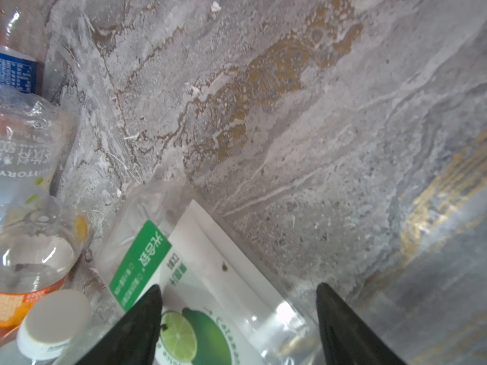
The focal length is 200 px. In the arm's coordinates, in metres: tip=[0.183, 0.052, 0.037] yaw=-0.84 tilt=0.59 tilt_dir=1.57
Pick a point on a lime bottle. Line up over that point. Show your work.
Lime bottle: pixel (194, 262)
Going straight down, the gripper lands at: (235, 295)
Offset right in the picture ≈ -0.012 m
Offset up in the picture ≈ 0.018 m
Picture right, in the arm's axes = (cos(yaw), sin(yaw)) = (cos(-0.84), sin(-0.84)) = (0.667, -0.745)
Picture up, in the arm's axes = (-sin(yaw), cos(yaw)) = (0.745, 0.667)
Move = offset right × picture right + offset up × picture up = -0.012 × (0.667, -0.745) + 0.018 × (0.745, 0.667) = (0.005, 0.021) m
Goal = tip + move = (0.183, 0.052) + (0.005, 0.021) = (0.188, 0.073) m
Length of the move = √(0.005² + 0.021²) = 0.022 m
Lined up before moving (within 0.02 m)? 0.022 ≥ 0.02, so no
